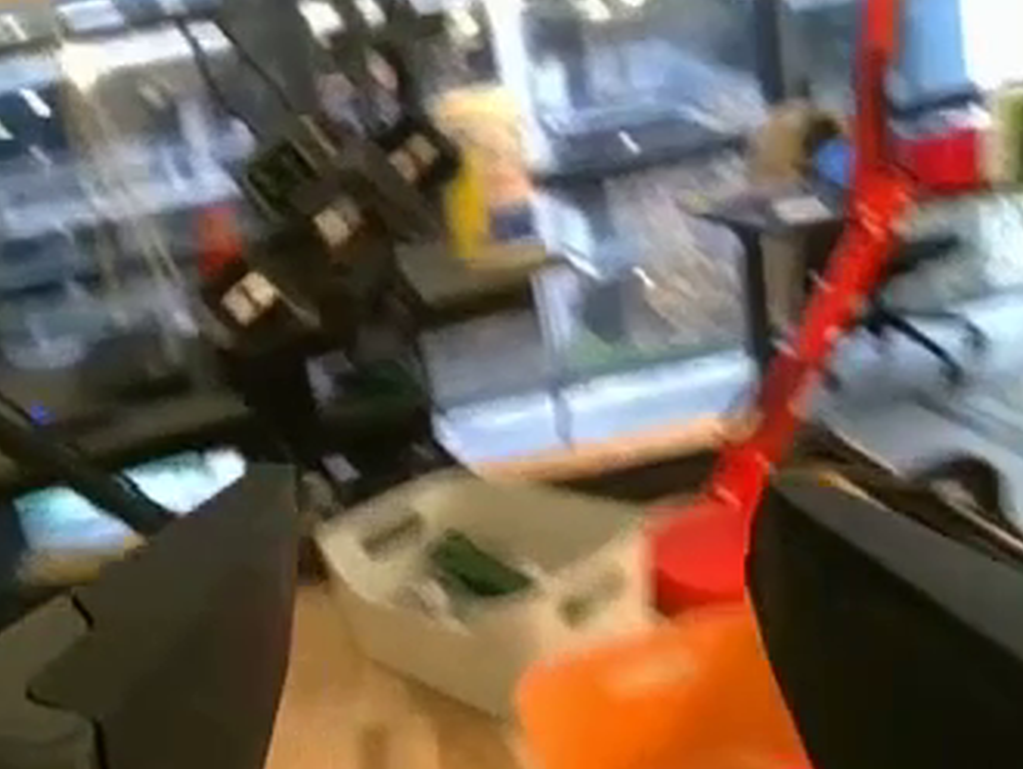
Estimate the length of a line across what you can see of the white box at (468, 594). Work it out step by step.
Physical span ≈ 20.2 cm
Opposite edges: (357, 642), (639, 521)
Span in the image = √((639 − 357)² + (642 − 521)²) = 307 px
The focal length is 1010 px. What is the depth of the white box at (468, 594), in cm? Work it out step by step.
Distance = focal length × physical span / span in the image = 1010 × 20.2 / 307 = 66.5 cm
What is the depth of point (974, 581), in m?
0.076
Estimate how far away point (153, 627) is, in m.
0.068
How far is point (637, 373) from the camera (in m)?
3.841
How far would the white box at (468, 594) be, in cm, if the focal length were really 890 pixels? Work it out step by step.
Distance = focal length × physical span / span in the image = 890 × 20.2 / 307 = 58.6 cm
